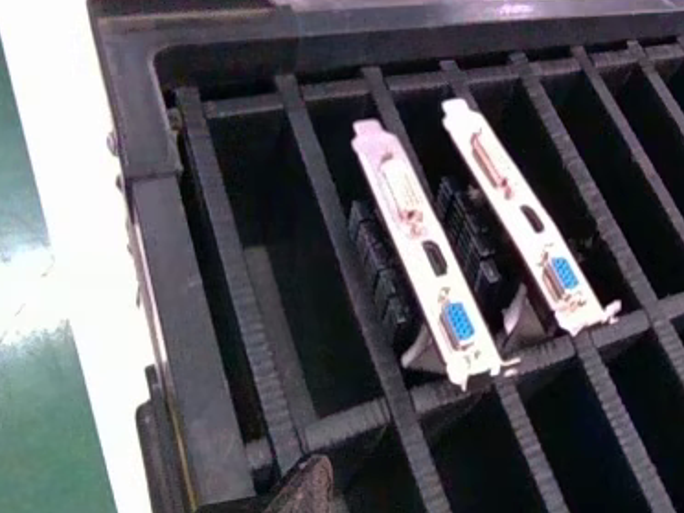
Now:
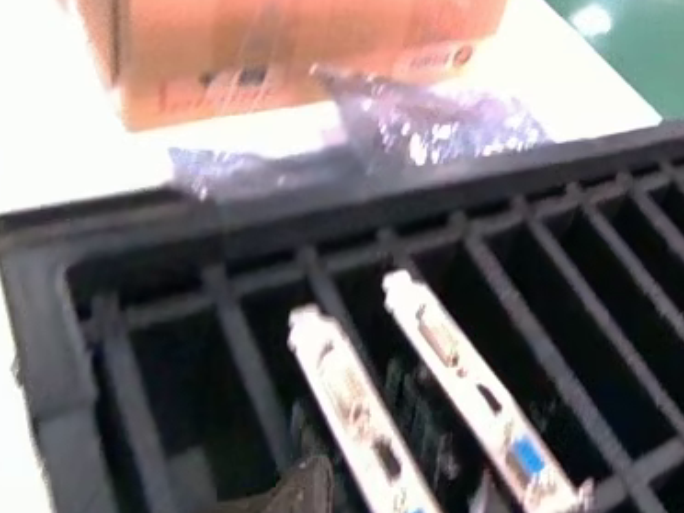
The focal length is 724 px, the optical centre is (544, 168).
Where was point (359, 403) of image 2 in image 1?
[413, 206]
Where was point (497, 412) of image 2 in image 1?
[538, 232]
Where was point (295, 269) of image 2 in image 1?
[360, 86]
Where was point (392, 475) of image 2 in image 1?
[439, 270]
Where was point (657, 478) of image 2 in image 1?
[680, 318]
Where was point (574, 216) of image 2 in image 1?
[631, 71]
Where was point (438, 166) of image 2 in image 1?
[504, 4]
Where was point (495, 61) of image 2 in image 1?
out of view
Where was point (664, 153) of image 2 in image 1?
out of view
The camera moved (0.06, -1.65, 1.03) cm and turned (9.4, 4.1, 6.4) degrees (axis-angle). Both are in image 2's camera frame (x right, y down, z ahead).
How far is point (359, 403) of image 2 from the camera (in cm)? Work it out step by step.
Same point in image 1: (413, 206)
Lens distortion: small
With the camera's turn undone = (413, 206) rotated by (-9.4, -4.1, -6.4) degrees = (367, 347)
Shift in y = 347 - 403 = -56 px
Pixels from centre = 347 - 168 = 179 px
Depth = (focal length × move down - pixels from centre × move ahead) / shift = (724 × (-1.65) - 179 × 1.03) / (-56) = (-1194.6 - 184.37) / (-56) = -1378.97 / (-56) = 24.6 cm
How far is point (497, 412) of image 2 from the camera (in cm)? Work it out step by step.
Same point in image 1: (538, 232)
Lens distortion: small
With the camera's turn undone = (538, 232) rotated by (-9.4, -4.1, -6.4) degrees = (499, 358)
Shift in y = 358 - 412 = -54 px
Pixels from centre = 358 - 168 = 190 px
Depth = (focal length × move down - pixels from centre × move ahead) / shift = (724 × (-1.65) - 190 × 1.03) / (-54) = (-1194.6 - 195.7) / (-54) = -1390.3 / (-54) = 25.7 cm
